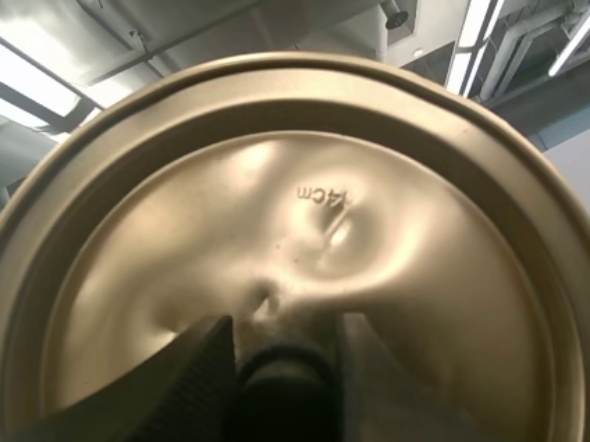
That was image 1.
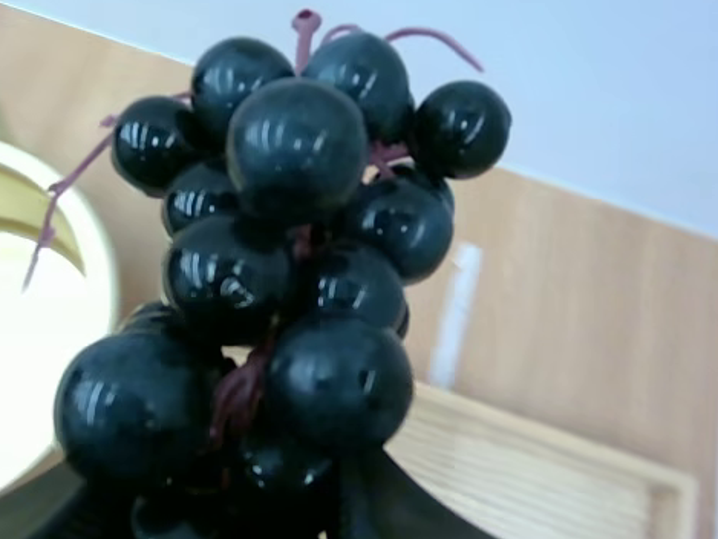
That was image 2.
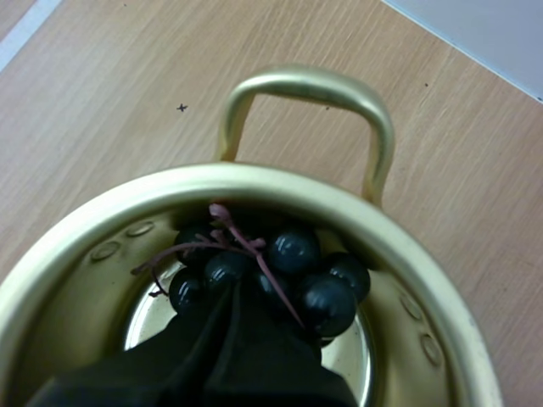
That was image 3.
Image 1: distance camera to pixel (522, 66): 4.0 m
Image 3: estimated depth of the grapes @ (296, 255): 0.1 m
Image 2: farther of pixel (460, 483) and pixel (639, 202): Pixel (639, 202)
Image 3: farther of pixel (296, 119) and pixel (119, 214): Pixel (296, 119)
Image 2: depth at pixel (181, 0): 0.3 m
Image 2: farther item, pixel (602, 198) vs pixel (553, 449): Pixel (602, 198)
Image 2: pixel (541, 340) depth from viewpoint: 0.3 m
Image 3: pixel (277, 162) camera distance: 0.2 m
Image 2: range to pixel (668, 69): 0.3 m
